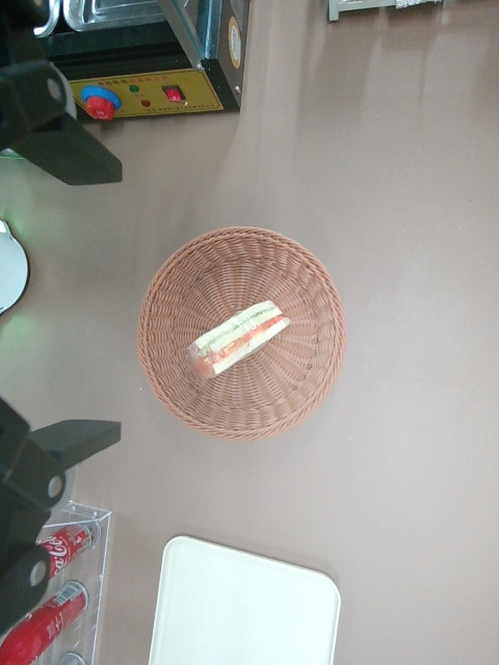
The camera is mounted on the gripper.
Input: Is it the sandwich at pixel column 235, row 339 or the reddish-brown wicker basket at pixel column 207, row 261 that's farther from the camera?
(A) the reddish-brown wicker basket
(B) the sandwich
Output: A
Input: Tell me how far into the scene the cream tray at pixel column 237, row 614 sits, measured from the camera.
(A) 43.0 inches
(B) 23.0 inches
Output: B
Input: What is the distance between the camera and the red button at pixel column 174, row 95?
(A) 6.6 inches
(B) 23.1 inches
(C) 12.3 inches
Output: B
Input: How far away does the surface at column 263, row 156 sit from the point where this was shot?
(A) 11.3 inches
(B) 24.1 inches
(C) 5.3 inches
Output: B
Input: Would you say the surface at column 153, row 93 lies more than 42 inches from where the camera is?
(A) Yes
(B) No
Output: B
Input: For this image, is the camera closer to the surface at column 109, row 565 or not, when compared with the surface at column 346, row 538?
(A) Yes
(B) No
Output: B
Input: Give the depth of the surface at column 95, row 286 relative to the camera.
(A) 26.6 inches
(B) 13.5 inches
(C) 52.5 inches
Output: A
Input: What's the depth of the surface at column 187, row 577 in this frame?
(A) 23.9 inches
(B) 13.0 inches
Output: A
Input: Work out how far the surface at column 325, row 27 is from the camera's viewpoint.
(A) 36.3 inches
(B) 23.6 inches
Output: B
